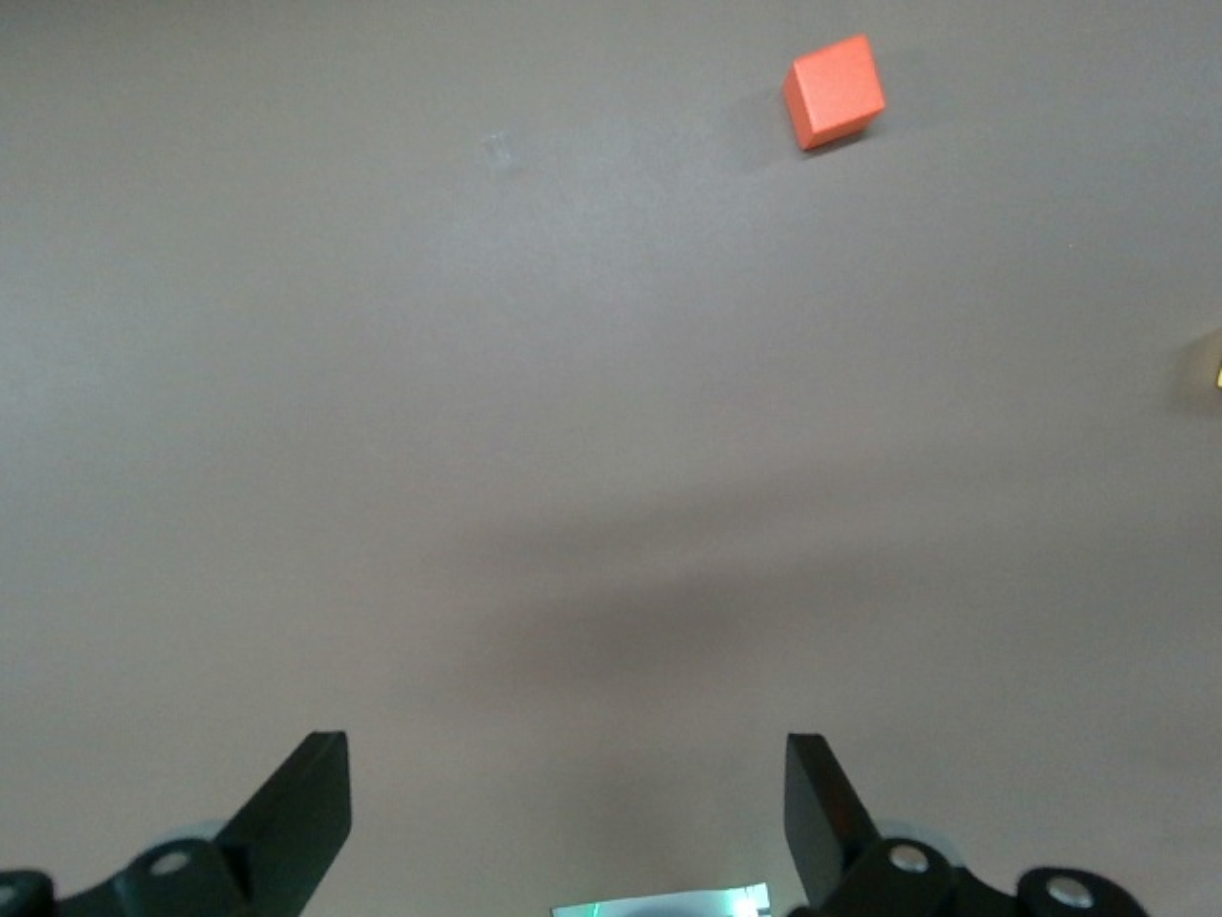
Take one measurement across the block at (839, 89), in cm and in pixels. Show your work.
Physical size ≈ 5.8 cm
Opposite edges: (789, 106), (876, 77)
Size in the image = sqrt((876 - 789)^2 + (106 - 77)^2) = 92 px
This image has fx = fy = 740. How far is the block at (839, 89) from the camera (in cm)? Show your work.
Depth = focal length * physical size / size in the image = 740 * 5.8 / 92 = 46.7 cm
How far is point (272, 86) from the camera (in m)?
0.55
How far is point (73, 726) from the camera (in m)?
0.65
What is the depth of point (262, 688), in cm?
63.7
